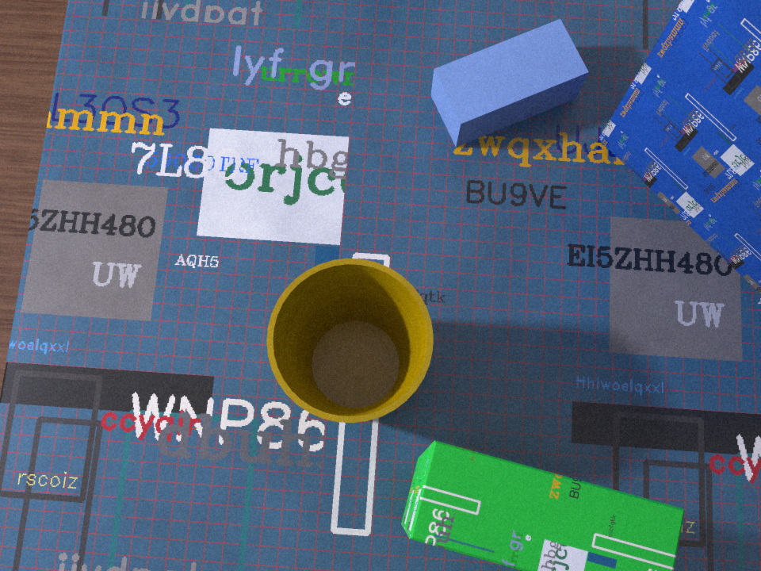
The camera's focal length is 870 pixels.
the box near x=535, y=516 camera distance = 13 in
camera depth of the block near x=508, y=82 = 20 in
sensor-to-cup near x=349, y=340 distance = 20 in
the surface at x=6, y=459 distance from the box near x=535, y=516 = 12 in
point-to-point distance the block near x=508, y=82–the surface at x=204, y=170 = 7 in
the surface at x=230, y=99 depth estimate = 21 in
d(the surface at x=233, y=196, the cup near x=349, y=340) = 4 in
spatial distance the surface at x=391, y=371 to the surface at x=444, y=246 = 3 in
